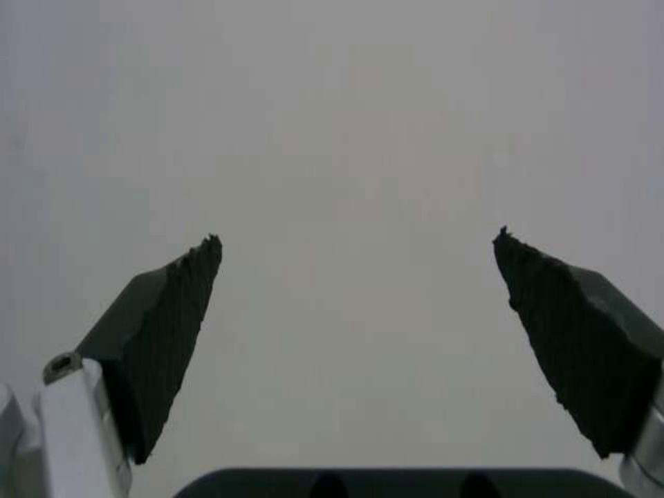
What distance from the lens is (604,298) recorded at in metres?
0.085

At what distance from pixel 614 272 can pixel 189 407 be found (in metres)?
0.551

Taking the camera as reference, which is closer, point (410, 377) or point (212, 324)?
point (410, 377)

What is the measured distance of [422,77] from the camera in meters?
0.409

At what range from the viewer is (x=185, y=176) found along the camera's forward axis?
492 mm

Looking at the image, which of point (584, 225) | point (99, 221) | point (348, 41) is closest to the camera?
point (584, 225)

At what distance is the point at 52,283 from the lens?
1.819ft

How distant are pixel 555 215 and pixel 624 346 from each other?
1.155 ft

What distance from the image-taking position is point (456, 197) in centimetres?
39.9

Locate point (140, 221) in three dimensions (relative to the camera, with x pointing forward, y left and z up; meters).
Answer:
(0.511, 0.290, 0.033)

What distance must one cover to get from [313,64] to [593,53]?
319 mm

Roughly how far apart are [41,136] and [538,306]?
2.398ft

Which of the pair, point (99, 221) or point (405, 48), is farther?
point (99, 221)

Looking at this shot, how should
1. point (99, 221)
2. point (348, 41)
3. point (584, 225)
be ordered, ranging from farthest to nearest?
point (99, 221), point (348, 41), point (584, 225)

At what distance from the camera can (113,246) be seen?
524 millimetres

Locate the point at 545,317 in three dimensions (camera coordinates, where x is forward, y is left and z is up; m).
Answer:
(0.100, -0.064, -0.015)

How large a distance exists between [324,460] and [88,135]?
52.2cm

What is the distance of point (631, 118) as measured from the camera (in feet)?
1.161

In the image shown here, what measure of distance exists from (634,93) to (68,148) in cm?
77.3

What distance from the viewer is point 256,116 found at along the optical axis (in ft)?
1.522

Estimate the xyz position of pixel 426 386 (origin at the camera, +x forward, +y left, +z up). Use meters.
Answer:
(0.409, -0.115, -0.125)

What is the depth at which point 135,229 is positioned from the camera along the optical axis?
0.514 m

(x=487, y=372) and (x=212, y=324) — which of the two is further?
(x=212, y=324)
